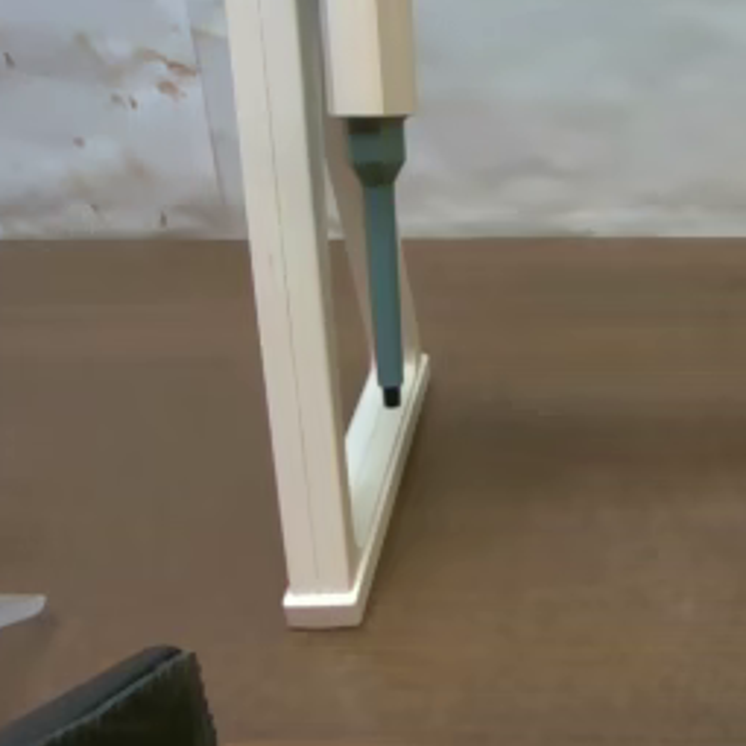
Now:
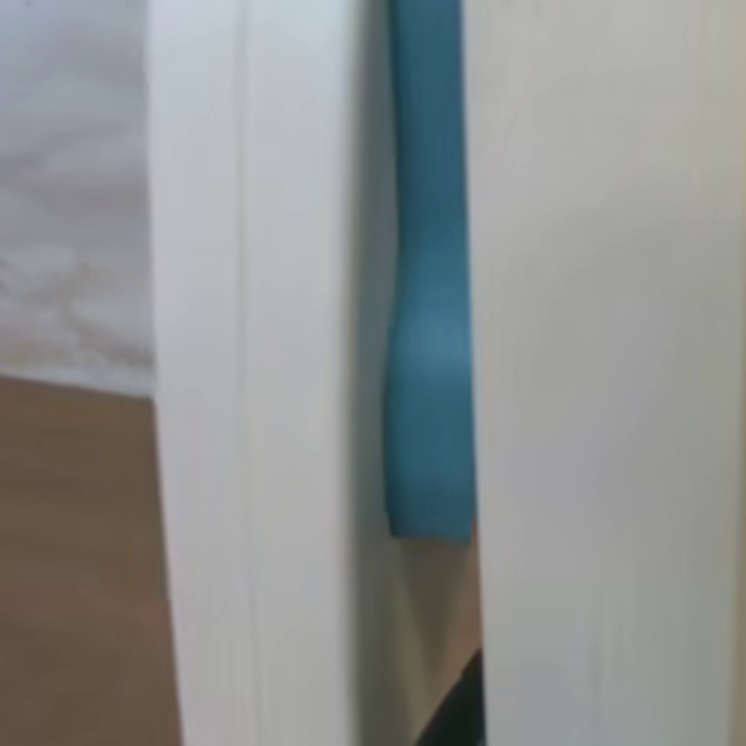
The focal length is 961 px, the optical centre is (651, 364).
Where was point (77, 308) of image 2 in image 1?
out of view
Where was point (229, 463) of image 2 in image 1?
out of view
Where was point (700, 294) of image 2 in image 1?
out of view
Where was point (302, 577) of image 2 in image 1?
out of view
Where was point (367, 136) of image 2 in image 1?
out of view
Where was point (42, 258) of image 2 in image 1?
out of view
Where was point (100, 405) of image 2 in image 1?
out of view
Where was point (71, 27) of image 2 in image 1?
out of view
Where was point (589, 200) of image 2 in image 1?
out of view
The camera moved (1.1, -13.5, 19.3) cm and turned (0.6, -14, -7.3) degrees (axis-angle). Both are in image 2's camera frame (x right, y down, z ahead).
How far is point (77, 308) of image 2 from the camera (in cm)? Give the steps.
In image 1: out of view, so can't triangulate
Depth by eye ~ 49.7 cm
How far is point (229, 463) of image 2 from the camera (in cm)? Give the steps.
In image 1: out of view, so can't triangulate
Depth by eye ~ 9.1 cm
